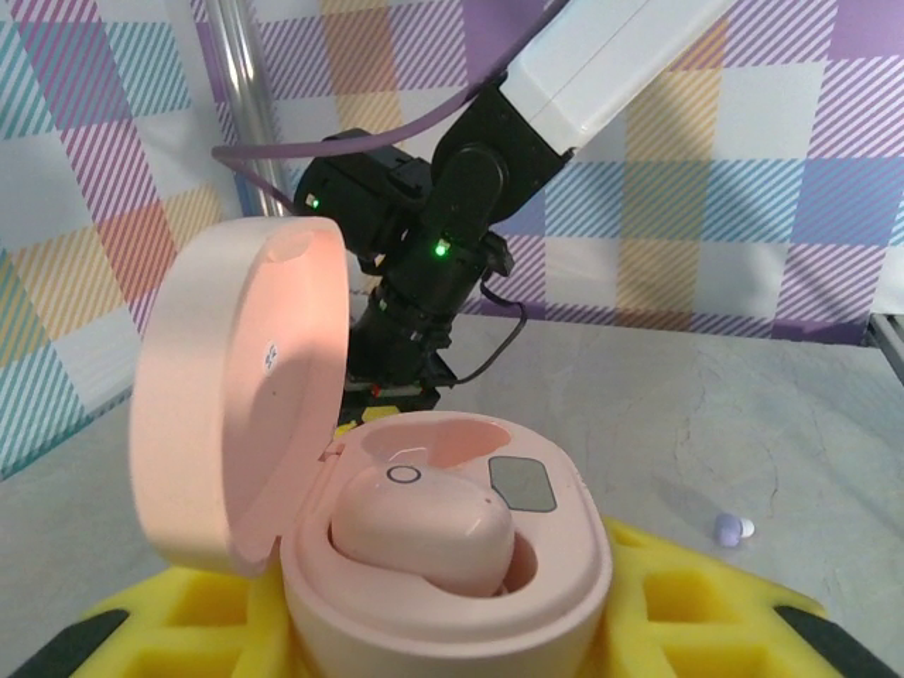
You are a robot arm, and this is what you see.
Operator: In a frame centered on the lid @ x=212, y=394 with image x pointing right, is the x coordinate of the seated earbud @ x=425, y=521 positive or negative?
Robot: Positive.
Operator: After a quarter turn to the left, which edge would the lid @ x=212, y=394 be closer to, the top or bottom?
Robot: Bottom.
Operator: If your eyes travel down the frame, which of the lid @ x=212, y=394 or the seated earbud @ x=425, y=521 is the final one they meet?
Robot: The seated earbud.
